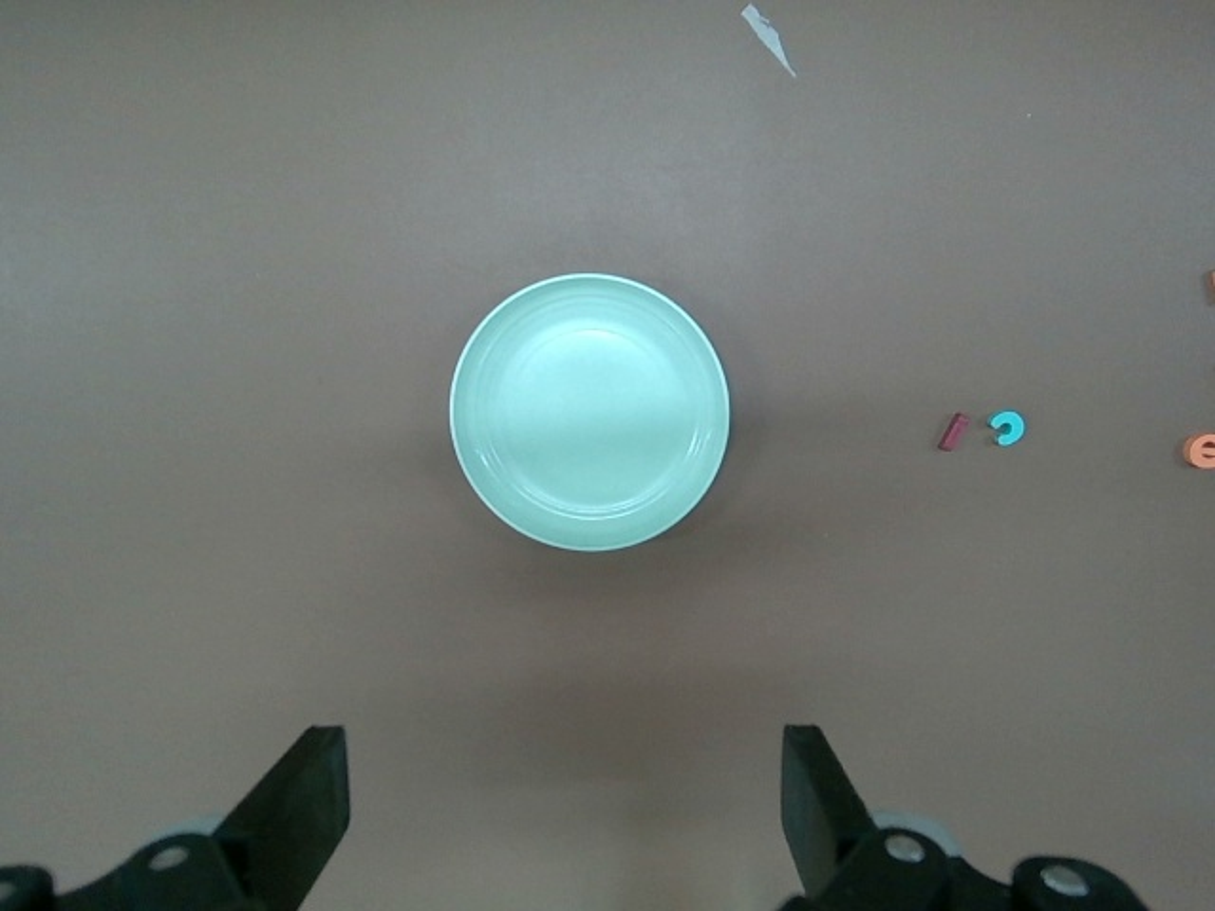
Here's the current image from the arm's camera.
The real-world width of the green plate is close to 7.8 in.
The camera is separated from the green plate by 21.2 in.
